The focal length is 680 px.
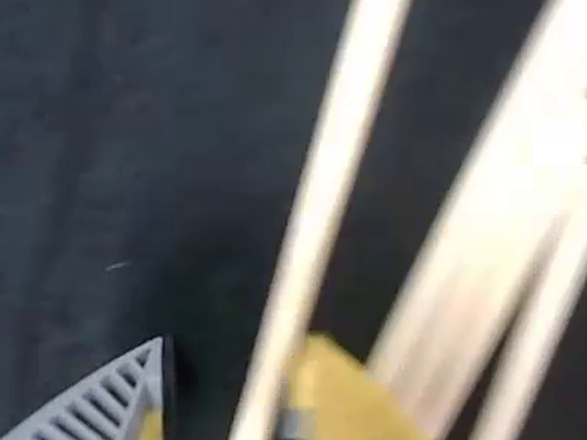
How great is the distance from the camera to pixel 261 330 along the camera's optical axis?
0.142 m

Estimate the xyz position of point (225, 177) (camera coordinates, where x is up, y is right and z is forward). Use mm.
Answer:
(8, -13, 132)

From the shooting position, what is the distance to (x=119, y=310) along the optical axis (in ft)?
0.458

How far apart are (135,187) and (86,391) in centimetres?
4.2

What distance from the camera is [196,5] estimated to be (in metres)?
0.122

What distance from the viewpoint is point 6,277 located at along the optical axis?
0.445 feet

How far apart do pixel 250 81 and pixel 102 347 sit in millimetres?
64

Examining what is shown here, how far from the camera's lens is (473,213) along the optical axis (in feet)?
0.436

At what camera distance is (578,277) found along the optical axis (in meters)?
0.134

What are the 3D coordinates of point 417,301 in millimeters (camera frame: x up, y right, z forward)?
(-16, 24, 139)

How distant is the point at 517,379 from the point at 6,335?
106 millimetres

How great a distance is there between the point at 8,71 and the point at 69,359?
0.203 ft

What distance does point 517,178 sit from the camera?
0.426ft

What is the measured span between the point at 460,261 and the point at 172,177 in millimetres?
58

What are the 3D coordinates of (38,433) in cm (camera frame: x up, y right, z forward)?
(-3.2, -3.8, 9.8)

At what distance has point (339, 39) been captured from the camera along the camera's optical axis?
12.5 centimetres

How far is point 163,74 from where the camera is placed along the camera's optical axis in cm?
12.5
